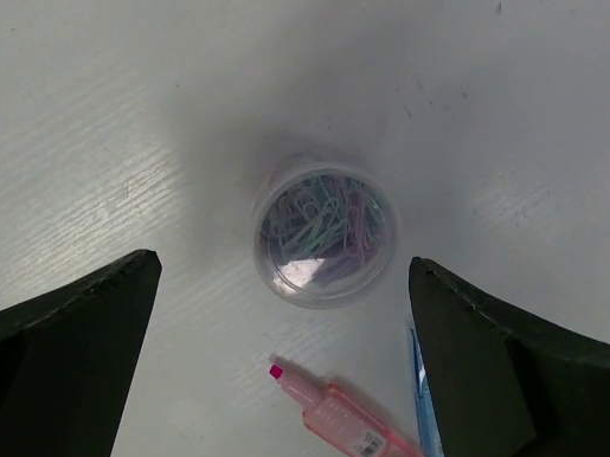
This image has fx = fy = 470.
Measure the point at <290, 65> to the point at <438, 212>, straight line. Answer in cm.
Roughly 10.2 centimeters.
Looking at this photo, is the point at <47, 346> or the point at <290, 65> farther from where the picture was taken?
My answer is the point at <290, 65>.
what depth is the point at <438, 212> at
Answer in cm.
The point at <438, 212> sits about 23.5 centimeters away.
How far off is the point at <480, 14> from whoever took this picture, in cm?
About 21.3 centimeters from the camera.
